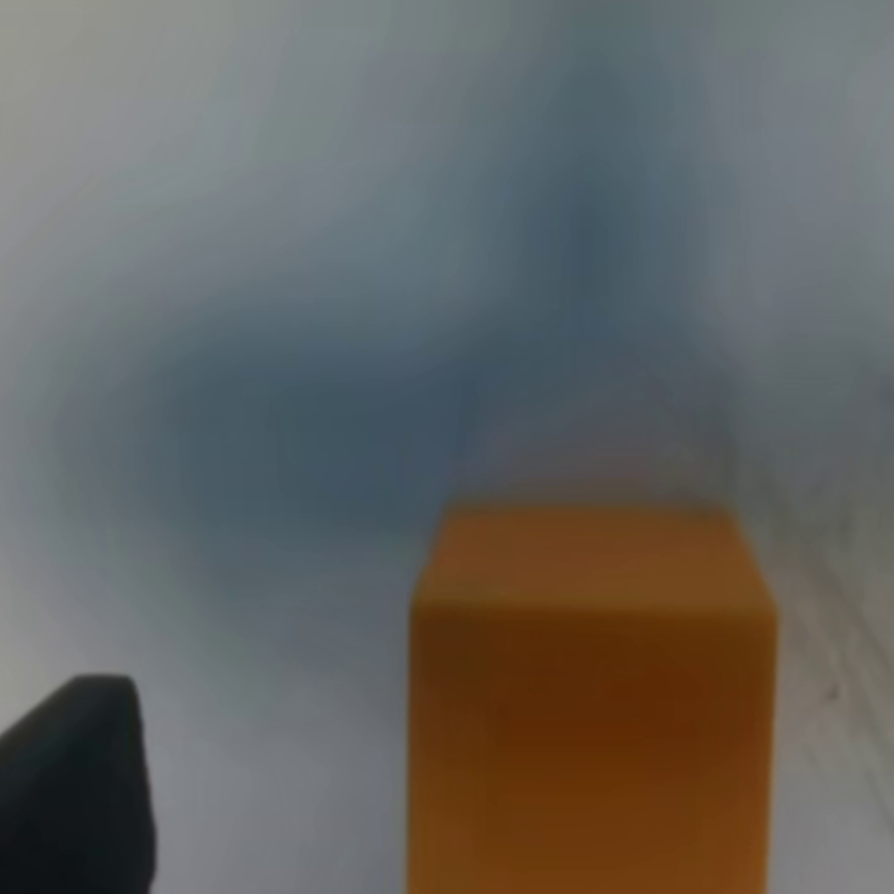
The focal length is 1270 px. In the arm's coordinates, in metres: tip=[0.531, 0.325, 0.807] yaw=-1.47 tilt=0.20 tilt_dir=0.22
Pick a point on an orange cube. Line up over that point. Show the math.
Orange cube: at (592, 644)
Going straight down, the gripper lands at: (556, 652)
Error right in the picture ≈ 0.004 m
Error up in the picture ≈ 0.001 m
Picture right, in the arm's axes = (cos(yaw), sin(yaw)) = (cos(-1.47), sin(-1.47)) = (0.101, -0.995)
Picture up, in the arm's axes = (-sin(yaw), cos(yaw)) = (0.995, 0.101)
Move = error right * picture right + error up * picture up = 0.004 * (0.101, -0.995) + 0.001 * (0.995, 0.101) = (0.001, -0.004) m
Goal = tip + move = (0.531, 0.325) + (0.001, -0.004) = (0.532, 0.321) m
Length of the move = sqrt(0.001^2 + (-0.004)^2) = 0.004 m
Lined up already (within 0.02 m)? 0.004 < 0.02, so yes
